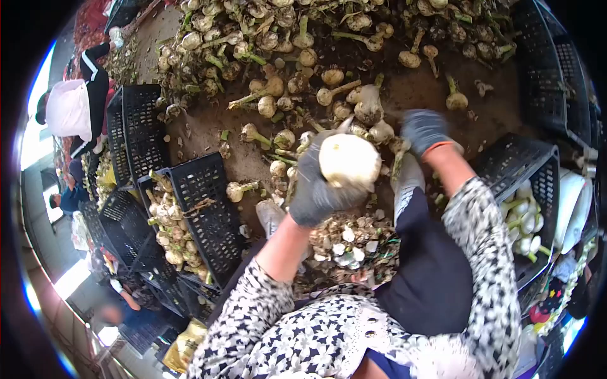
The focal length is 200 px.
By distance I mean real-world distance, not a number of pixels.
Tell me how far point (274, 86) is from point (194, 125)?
41.2 centimetres

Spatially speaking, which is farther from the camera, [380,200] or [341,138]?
[380,200]

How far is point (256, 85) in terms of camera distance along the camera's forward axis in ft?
1.491

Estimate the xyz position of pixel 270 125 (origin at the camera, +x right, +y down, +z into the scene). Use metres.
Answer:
(-0.142, -0.199, 0.555)

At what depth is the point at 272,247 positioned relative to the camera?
26.6 centimetres

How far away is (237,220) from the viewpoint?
692 mm

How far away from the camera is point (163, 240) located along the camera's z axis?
0.515 metres

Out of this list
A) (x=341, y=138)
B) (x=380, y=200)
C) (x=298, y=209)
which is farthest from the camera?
(x=380, y=200)

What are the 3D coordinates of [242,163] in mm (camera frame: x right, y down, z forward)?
(-253, -94, 620)

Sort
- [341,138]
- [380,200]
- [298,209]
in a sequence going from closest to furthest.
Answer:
[341,138]
[298,209]
[380,200]

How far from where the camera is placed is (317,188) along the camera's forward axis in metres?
0.204

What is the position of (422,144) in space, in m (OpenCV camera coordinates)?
(0.193, -0.085, 0.313)

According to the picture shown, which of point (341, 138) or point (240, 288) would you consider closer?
point (341, 138)

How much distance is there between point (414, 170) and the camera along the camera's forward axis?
46.1 centimetres

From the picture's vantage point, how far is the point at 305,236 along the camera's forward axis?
263 millimetres

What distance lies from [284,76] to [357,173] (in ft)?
1.403

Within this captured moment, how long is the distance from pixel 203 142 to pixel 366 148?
67.0 cm

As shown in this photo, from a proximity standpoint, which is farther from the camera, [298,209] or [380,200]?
[380,200]

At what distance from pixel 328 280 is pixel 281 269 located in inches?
19.46

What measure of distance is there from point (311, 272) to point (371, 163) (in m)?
0.644

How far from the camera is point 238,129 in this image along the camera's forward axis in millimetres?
578

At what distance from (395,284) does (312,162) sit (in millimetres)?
211

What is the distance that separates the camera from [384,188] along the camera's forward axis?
1.729 ft
